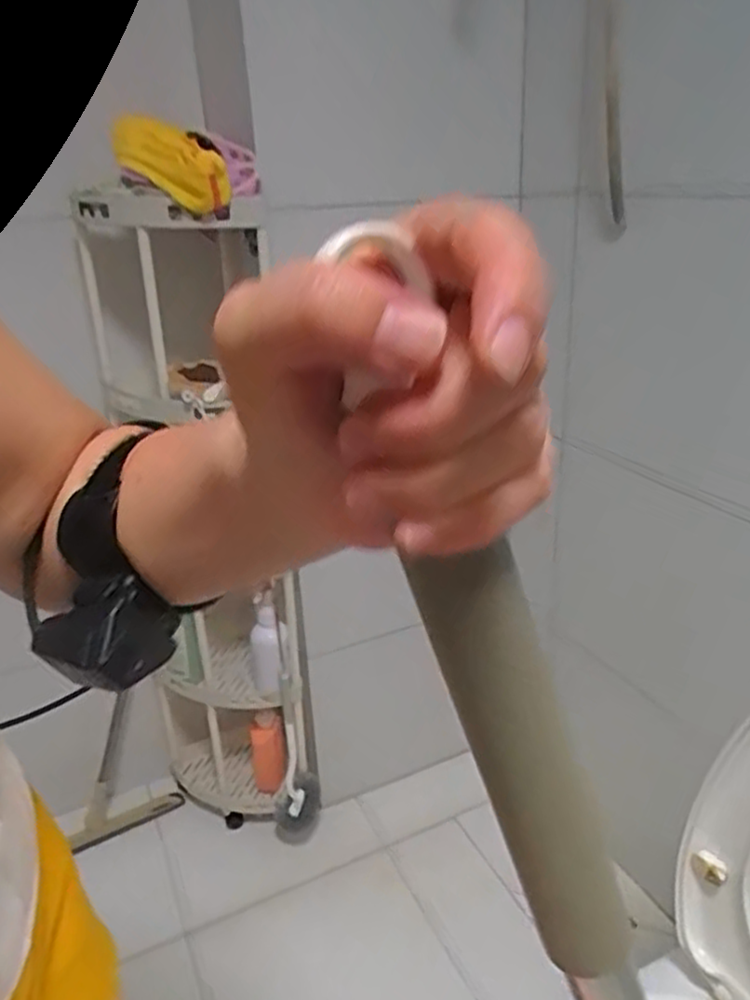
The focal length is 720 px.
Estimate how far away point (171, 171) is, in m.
0.880
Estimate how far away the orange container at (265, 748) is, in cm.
141.8
